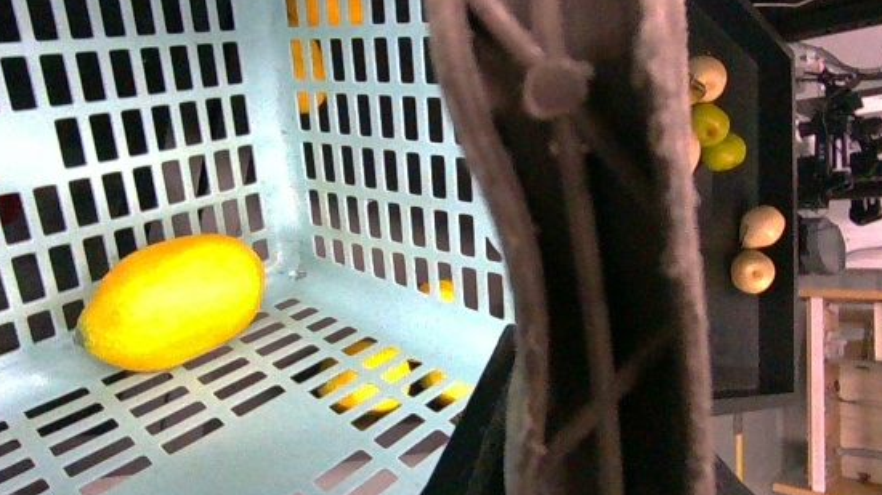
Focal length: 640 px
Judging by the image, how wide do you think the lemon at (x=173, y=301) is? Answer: About 0.055 m
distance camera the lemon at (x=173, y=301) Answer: About 0.281 m
